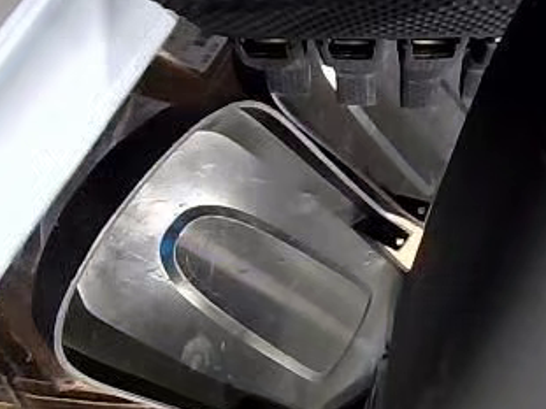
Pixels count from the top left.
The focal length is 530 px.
The z-distance from the camera to pixel x=422, y=380 is nine centimetres.
Of pixel x=350, y=74 and pixel x=515, y=208, the camera is closer to pixel x=515, y=208.
From the lens, pixel x=490, y=23 is about eight centimetres away.
Relative to the camera, pixel x=183, y=0 sits at a depth of eight centimetres.
Along the camera's viewing axis, pixel x=545, y=229 is six centimetres out.
Pixel x=452, y=339 lies at roughly eight centimetres from the camera.
The straight-line distance between pixel x=515, y=208 and pixel x=422, y=380 is four centimetres.
